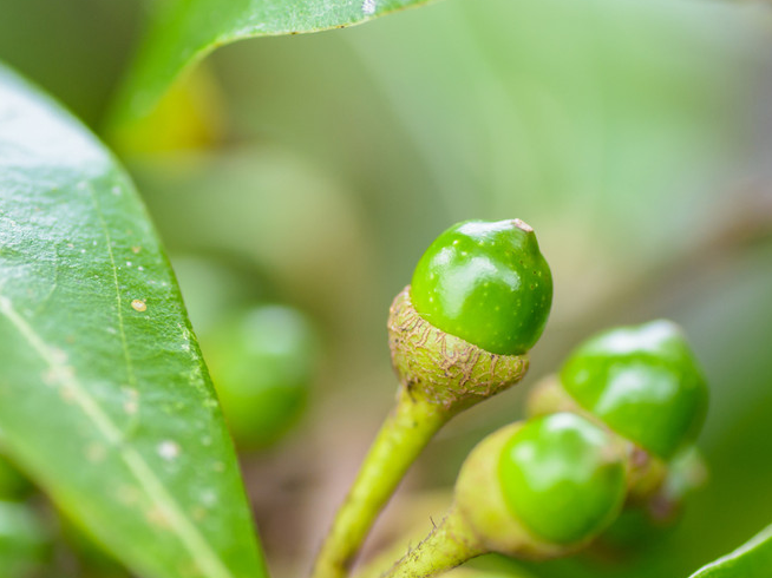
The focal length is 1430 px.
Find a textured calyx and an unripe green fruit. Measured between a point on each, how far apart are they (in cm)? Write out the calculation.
Textured calyx: at (445, 361), depth ≈ 8.6 cm
Unripe green fruit: at (543, 486), depth ≈ 8.5 cm
Gap across the image ≈ 0.9 cm
Depth gap = 8.6 − 8.5 = 0.1 cm
Total distance = √(gap across the image² + depth gap²) = √(0.9² + 0.1²) = 0.9 cm
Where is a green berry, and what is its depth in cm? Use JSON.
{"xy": [640, 385], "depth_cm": 9.7}
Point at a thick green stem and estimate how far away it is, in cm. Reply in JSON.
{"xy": [371, 494], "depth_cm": 9.1}
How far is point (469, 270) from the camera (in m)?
0.09
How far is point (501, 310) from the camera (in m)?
0.08
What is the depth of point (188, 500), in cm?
8.9
